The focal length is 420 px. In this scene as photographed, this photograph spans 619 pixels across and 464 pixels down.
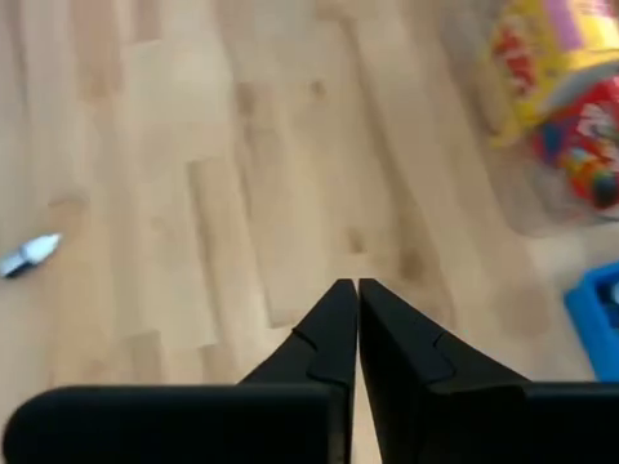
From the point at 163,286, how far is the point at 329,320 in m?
0.295

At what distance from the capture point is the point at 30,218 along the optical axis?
36.4cm

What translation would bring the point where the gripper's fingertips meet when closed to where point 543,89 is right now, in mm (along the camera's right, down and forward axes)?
(137, -111, 157)

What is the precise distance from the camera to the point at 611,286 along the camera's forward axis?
308mm

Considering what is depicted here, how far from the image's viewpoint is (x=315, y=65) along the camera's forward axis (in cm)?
38.6

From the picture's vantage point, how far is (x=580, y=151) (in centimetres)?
27.9

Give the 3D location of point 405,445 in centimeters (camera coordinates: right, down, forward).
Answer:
(1.6, 3.4, 6.7)

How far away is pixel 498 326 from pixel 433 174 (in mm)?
135

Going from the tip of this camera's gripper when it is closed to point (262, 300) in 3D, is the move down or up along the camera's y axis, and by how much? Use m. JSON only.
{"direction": "down", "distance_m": 0.037}

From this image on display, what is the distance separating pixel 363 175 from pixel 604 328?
0.212 m

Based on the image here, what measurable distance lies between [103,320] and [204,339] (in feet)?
0.274

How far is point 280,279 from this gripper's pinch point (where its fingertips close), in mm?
240

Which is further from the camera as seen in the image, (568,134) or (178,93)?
(178,93)

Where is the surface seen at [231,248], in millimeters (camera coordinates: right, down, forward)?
(-64, 13, 352)

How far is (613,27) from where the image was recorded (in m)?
0.238

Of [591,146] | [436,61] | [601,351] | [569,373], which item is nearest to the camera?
[591,146]

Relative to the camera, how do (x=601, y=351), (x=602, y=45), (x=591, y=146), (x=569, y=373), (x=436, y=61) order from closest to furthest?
1. (x=602, y=45)
2. (x=591, y=146)
3. (x=601, y=351)
4. (x=569, y=373)
5. (x=436, y=61)

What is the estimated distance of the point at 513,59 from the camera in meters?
0.291

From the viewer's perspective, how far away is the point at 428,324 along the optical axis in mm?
78

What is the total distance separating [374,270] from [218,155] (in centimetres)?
16.7

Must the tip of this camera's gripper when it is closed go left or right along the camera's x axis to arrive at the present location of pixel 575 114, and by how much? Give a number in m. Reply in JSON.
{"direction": "right", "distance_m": 0.161}

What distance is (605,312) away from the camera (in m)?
0.312

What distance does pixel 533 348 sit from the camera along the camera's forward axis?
1.064 feet

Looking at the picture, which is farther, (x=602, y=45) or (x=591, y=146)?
(x=591, y=146)

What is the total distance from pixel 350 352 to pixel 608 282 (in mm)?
325

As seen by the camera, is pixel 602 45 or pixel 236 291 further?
pixel 236 291

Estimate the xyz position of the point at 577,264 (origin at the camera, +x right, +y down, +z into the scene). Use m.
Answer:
(0.220, 0.027, 0.337)
